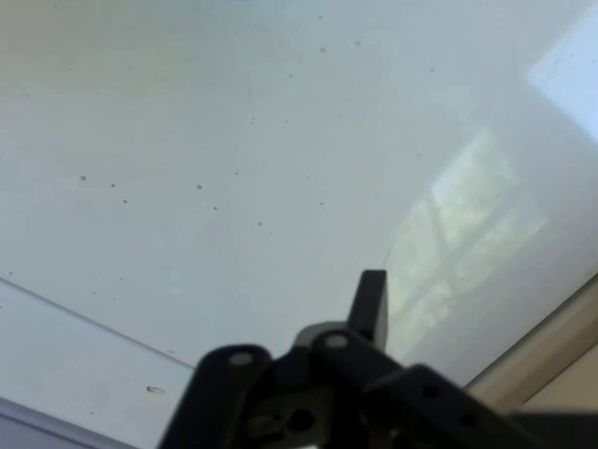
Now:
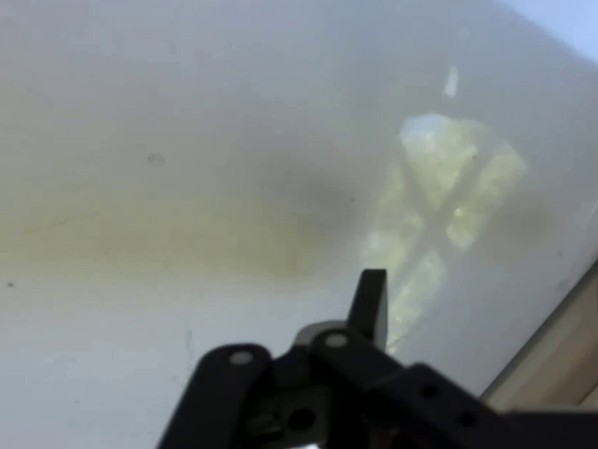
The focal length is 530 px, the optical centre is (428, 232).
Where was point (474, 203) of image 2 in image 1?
[554, 214]
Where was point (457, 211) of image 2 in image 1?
[545, 216]
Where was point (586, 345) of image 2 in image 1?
[594, 316]
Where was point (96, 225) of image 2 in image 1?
[373, 185]
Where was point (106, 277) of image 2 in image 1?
[363, 214]
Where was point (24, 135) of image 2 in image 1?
[366, 135]
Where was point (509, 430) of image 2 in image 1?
on the gripper
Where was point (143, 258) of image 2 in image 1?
[385, 207]
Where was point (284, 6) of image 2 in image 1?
[500, 102]
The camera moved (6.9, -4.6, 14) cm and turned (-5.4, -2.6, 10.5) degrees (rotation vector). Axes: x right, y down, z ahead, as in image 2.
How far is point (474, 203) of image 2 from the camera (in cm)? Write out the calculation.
In image 1: (554, 214)
Lens distortion: small
Without the rotation = (554, 214) rotated by (5.4, 2.6, -10.5) degrees = (571, 138)
Shift in x = 571 - 474 = 97 px
Pixels from centre = 571 - 428 = 143 px
Depth = (focal length * move right - pixels from centre * move ahead) / shift = (530 * 6.9 - 143 * 14) / 97 = (3657 - 2002) / 97 = 1655 / 97 = 17.1 cm
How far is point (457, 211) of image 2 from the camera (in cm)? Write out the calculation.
In image 1: (545, 216)
Lens distortion: small
Without the rotation = (545, 216) rotated by (5.4, 2.6, -10.5) degrees = (562, 142)
Shift in x = 562 - 457 = 105 px
Pixels from centre = 562 - 428 = 134 px
Depth = (focal length * move right - pixels from centre * move ahead) / shift = (530 * 6.9 - 134 * 14) / 105 = (3657 - 1876) / 105 = 1781 / 105 = 17.0 cm
